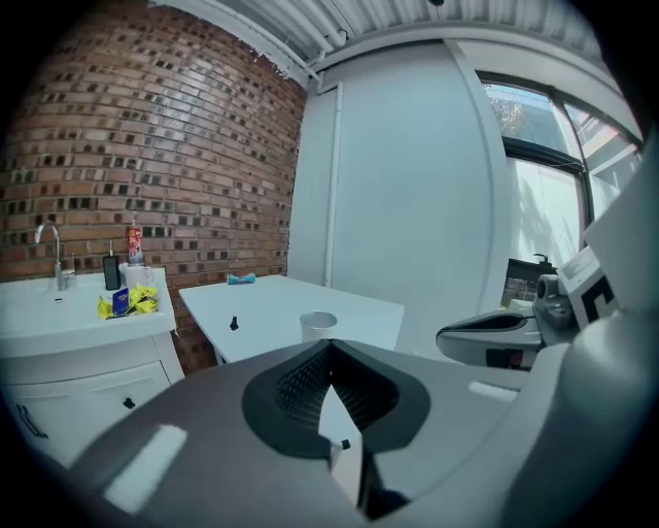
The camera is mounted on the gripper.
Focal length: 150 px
farther from camera: the spot at <356, 196> or the spot at <457, 295>?
It would be the spot at <356, 196>.
Length of the straight line joining the spot at <267, 260> and the spot at <385, 227>?
Best guess: 82.9 cm.
depth from camera for the spot at <286, 326>
It's about 40.1 cm away.
What distance separates the spot at <356, 196> from the spot at <315, 131>?
Close to 73.5 cm.
